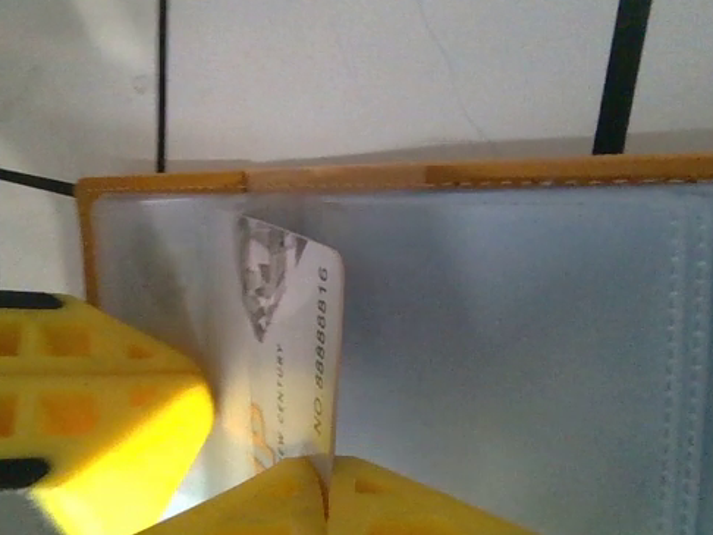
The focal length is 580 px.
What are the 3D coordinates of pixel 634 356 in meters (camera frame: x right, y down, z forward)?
(0.036, 0.012, 0.078)

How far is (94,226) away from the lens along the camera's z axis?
0.149 m

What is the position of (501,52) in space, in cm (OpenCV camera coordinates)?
(2.1, -3.2, 8.8)

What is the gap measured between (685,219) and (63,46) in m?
0.158

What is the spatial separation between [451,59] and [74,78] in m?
0.114

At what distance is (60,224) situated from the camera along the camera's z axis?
0.558 ft

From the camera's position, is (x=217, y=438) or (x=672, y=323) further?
(x=217, y=438)

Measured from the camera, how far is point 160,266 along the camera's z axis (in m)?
0.133

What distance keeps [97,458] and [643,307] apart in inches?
3.44

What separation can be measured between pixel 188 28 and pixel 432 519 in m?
0.111

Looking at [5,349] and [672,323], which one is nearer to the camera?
[672,323]

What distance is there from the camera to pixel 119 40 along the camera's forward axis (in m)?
0.142

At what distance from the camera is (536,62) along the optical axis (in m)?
0.086

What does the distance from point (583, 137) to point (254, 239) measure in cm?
5.7

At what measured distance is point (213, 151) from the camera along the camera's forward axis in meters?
0.127

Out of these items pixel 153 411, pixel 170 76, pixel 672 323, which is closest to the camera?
pixel 672 323

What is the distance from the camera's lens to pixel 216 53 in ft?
0.402

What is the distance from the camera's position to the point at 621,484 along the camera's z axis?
0.081 meters

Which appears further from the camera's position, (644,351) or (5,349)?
(5,349)

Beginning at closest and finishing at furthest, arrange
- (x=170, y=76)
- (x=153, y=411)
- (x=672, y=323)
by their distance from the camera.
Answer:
1. (x=672, y=323)
2. (x=153, y=411)
3. (x=170, y=76)

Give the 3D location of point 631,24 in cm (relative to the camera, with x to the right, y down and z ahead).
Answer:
(3.6, -3.2, 7.8)

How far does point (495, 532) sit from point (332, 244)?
54 mm

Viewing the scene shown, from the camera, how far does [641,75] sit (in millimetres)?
79
